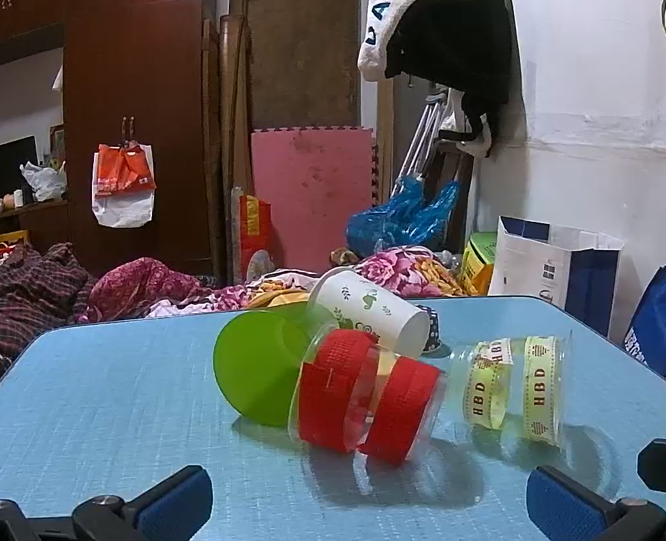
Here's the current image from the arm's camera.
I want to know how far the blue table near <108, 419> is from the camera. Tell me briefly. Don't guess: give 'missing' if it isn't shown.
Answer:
Approximately 309 millimeters.
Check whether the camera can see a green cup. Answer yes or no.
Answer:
yes
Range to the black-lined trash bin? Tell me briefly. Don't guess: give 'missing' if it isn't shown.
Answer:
missing
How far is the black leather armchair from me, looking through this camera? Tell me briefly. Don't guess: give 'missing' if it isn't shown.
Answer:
missing
